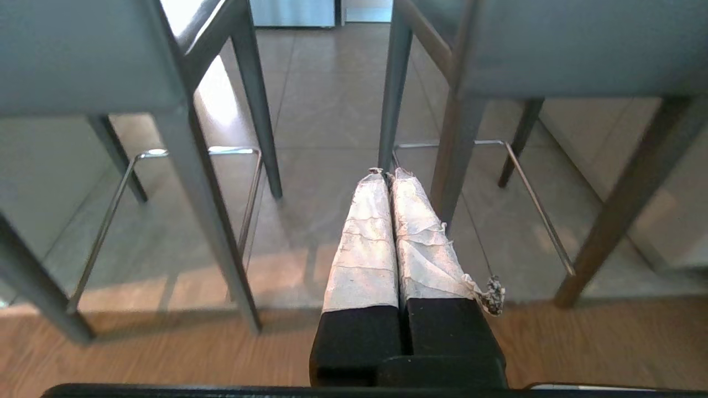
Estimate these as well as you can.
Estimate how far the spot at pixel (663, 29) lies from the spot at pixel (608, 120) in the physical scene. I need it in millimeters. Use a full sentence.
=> The direct distance between the spot at pixel (608, 120) and the spot at pixel (663, 29) works out to 676 millimeters.
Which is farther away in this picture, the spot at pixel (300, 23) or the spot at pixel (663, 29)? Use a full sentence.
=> In terms of distance to the camera, between the spot at pixel (300, 23) and the spot at pixel (663, 29) the larger belongs to the spot at pixel (300, 23).
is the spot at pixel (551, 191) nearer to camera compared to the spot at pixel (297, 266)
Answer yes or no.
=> No
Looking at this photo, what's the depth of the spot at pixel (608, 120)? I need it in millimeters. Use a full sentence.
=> Measured from the camera, the spot at pixel (608, 120) is 964 millimeters away.
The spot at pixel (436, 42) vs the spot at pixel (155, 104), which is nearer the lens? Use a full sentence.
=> Between the spot at pixel (155, 104) and the spot at pixel (436, 42), the nearer to the camera turns out to be the spot at pixel (155, 104).
